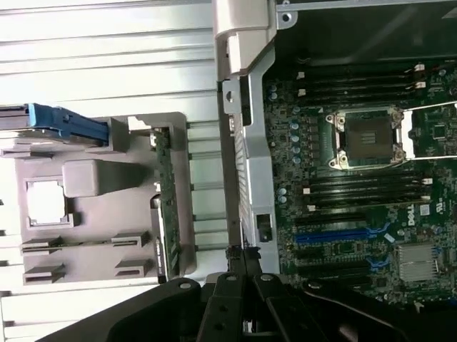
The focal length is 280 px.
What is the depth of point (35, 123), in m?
0.193
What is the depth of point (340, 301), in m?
0.093
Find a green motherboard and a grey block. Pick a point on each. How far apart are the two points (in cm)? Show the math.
Green motherboard: pixel (362, 135), depth ≈ 34.2 cm
Grey block: pixel (88, 177), depth ≈ 21.4 cm
Difference in the image plane ≈ 27.6 cm
Depth difference = 34.2 − 21.4 = 12.8 cm
Total distance = √(difference in the image plane² + depth difference²) = √(27.6² + 12.8²) = 30.4 cm
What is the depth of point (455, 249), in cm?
35.0
